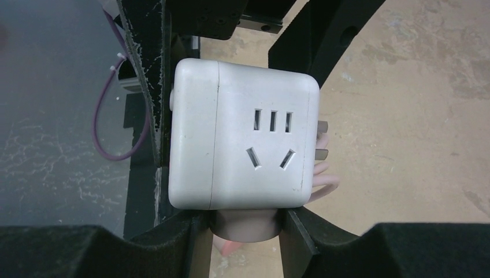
true width of the plug (centimetres) = 5.5
depth at the plug (centimetres) = 9.3
